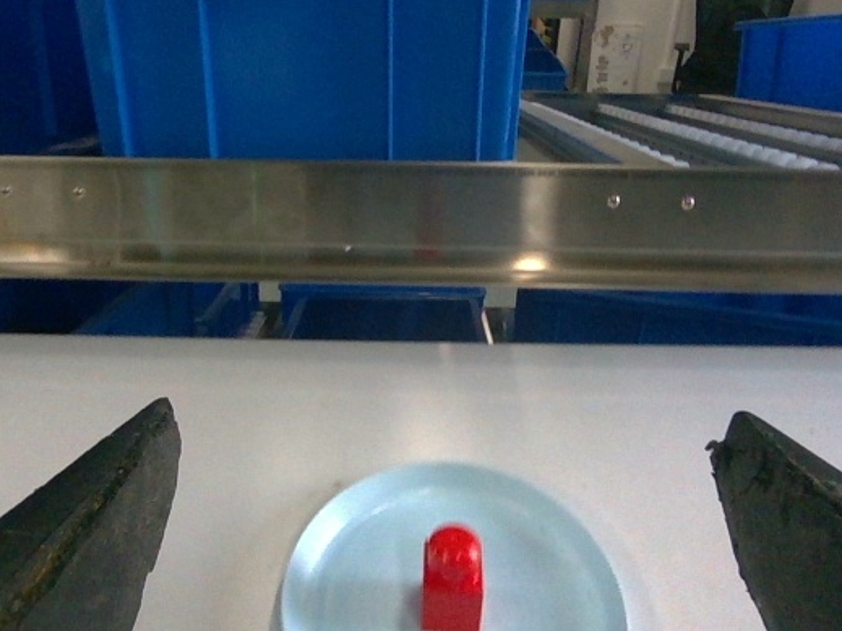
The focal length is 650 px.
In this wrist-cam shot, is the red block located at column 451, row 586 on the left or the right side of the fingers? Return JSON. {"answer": "right"}
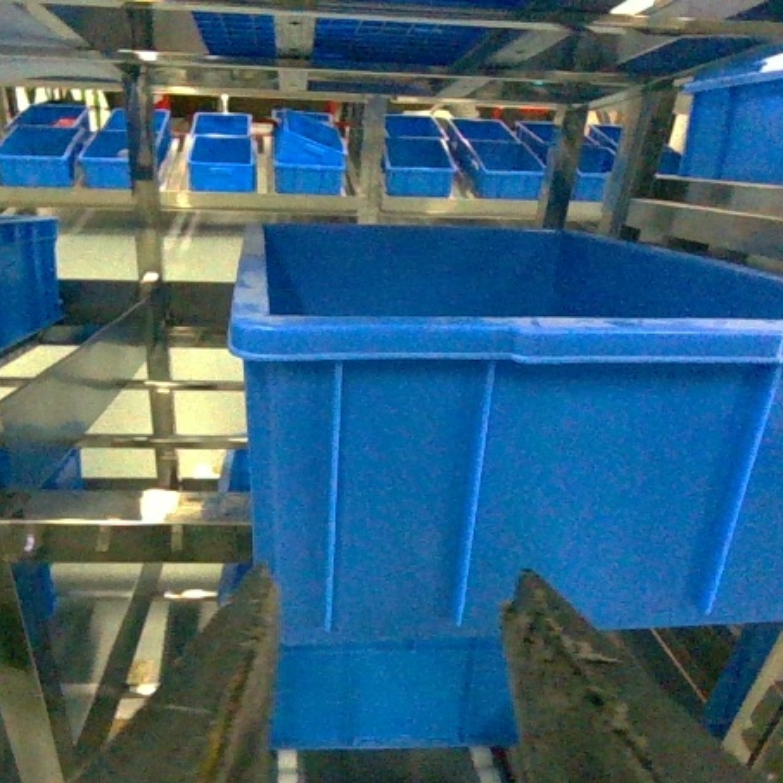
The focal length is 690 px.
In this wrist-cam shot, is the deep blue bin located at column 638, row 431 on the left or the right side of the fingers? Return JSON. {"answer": "right"}
